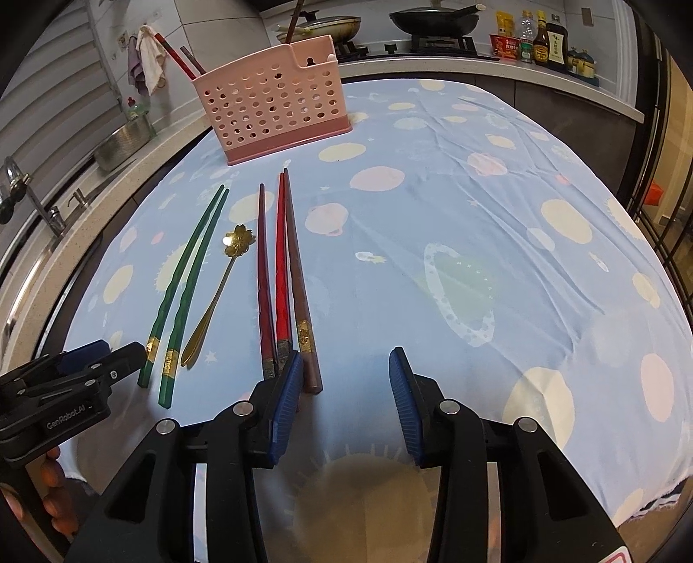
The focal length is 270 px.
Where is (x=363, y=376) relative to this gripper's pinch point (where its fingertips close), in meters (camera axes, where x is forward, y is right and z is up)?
(-0.005, 0.006, -0.004)

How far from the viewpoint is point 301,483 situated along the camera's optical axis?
9.6 centimetres

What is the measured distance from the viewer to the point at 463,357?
0.12 meters

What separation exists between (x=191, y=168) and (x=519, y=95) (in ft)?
2.69

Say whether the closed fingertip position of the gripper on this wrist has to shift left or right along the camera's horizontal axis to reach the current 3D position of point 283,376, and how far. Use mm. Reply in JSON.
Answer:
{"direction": "left", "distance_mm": 26}

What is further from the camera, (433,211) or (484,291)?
(433,211)

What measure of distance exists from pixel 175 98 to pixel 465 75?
0.95 m

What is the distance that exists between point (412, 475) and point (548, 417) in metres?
0.07

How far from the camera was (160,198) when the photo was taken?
326 mm

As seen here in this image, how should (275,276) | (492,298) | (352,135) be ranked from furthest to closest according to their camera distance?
(352,135), (275,276), (492,298)

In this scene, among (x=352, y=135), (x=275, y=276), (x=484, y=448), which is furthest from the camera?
(x=352, y=135)

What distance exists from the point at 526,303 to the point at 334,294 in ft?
0.37

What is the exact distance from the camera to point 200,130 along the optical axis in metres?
0.50

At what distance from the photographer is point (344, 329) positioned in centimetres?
14.1

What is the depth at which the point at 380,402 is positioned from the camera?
11.5 centimetres

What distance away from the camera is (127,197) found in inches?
13.95

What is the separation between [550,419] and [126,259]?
16.24 inches

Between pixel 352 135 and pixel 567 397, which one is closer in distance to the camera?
pixel 567 397

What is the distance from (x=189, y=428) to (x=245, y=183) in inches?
10.77

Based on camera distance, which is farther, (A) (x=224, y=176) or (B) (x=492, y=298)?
(A) (x=224, y=176)

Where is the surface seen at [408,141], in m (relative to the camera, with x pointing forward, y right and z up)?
(0.263, 0.068, 0.168)

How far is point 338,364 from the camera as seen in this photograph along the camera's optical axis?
130mm

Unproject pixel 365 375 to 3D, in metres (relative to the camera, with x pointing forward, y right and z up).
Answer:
(0.124, 0.008, -0.040)

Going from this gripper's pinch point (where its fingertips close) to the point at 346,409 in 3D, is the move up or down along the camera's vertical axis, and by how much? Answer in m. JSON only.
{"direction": "down", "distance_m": 0.018}

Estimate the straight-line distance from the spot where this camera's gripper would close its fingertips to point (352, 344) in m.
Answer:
0.01

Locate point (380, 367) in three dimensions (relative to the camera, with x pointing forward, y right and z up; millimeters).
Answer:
(125, 15, -37)

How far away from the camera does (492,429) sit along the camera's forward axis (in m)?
0.07
